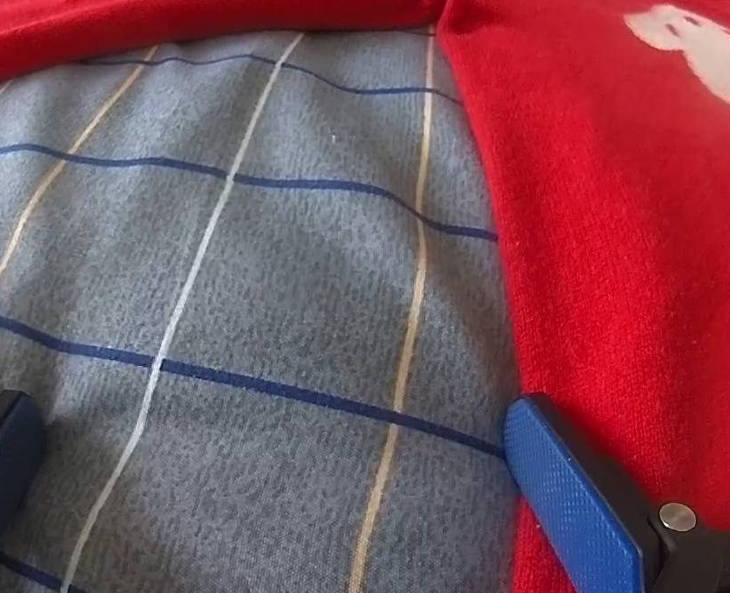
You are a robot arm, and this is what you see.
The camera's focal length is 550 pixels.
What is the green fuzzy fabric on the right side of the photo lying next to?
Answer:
The fuzzy fabric is red, not green; it's next to grey checked fabric.
For this image, is the camera closer to pixel <214, 508> or not, when compared with the spot at <679, 203>? True or false?
Answer:
True
What distance is the bed at <187, 274> from the camera at? Reply in plain English.
Answer:
In camera coordinates, the bed at <187, 274> has a depth of 11.2cm.
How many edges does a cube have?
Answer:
A cube has twelve edges.
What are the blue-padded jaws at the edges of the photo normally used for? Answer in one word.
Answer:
Gripping
Please compute the straight-line distance between the spot at <679, 203> and the bed at <187, 274>. Reply in plain English.
Answer:
The real-world distance between the spot at <679, 203> and the bed at <187, 274> is approximately 12.5cm.
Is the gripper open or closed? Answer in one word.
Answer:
Open
